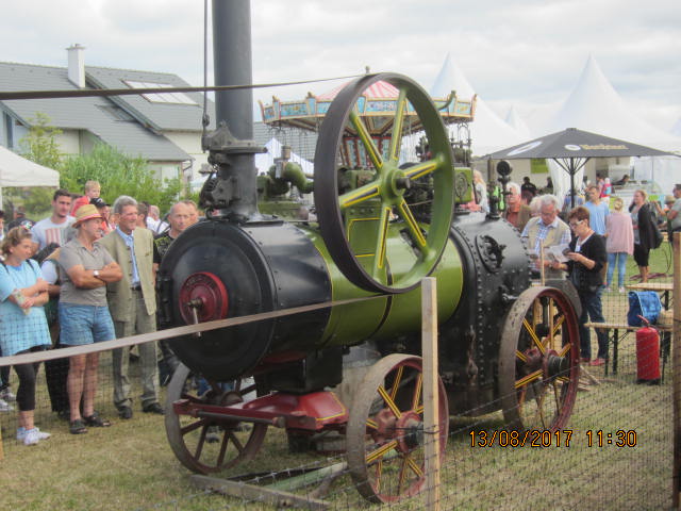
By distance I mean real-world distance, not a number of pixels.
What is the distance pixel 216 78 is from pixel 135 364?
493 centimetres

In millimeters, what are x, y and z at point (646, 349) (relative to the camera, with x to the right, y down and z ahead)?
(2735, 842, 7066)

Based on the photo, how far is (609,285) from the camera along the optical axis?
40.7ft

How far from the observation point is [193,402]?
14.9 feet

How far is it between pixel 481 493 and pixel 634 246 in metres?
10.1

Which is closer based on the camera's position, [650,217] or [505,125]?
[650,217]

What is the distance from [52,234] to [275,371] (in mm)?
4206

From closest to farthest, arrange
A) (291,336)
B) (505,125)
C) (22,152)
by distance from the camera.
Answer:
(291,336) < (505,125) < (22,152)

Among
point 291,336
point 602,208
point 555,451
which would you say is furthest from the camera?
point 602,208

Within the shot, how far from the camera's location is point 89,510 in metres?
4.40

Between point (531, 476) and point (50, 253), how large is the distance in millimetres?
4770

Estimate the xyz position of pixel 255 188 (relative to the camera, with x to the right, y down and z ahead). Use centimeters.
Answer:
(-46, -36, 427)

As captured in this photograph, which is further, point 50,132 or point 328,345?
point 50,132

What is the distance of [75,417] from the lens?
605 centimetres

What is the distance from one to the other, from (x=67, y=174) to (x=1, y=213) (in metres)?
16.0

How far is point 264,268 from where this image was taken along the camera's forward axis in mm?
3857

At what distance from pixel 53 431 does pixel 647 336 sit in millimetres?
5125

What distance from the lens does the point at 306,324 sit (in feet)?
13.2

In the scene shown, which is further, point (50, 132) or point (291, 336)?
point (50, 132)

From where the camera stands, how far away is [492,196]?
5816mm

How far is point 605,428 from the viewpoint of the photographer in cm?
564

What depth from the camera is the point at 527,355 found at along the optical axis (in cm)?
543

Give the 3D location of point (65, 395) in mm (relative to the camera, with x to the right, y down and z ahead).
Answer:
(-2267, 1153, 6516)
